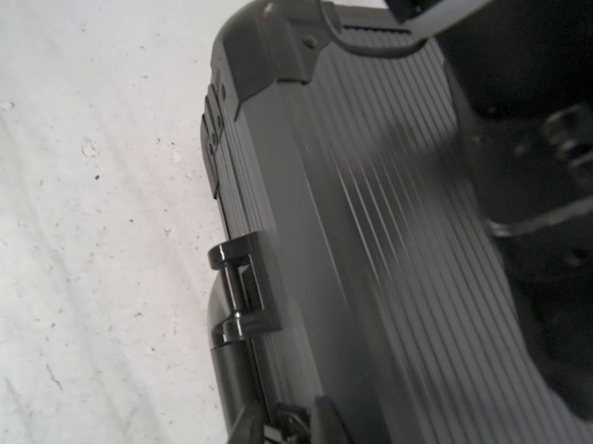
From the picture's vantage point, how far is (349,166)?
4.48 inches

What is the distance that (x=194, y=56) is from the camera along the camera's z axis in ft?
0.782

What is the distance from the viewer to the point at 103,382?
0.486 ft

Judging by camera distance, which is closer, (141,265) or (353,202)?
(353,202)

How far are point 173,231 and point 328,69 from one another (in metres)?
0.118

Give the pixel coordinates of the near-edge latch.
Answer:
(287, 441)

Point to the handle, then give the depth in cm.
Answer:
(231, 376), 13.8 cm

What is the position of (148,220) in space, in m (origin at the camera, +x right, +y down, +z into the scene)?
(-0.084, -0.001, 0.183)

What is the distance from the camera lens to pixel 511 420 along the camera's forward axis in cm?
10.3

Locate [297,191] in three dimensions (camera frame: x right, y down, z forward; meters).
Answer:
(0.000, -0.009, 0.106)

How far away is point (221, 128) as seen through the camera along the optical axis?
154mm

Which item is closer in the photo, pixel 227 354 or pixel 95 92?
pixel 227 354

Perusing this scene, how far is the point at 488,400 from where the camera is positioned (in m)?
0.103

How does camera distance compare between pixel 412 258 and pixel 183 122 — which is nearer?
pixel 412 258

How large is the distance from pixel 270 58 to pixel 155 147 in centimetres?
11.4

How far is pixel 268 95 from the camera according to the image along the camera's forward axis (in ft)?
0.383

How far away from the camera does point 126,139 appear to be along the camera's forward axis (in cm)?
19.6

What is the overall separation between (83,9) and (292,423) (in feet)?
0.868

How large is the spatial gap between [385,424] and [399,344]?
21 mm
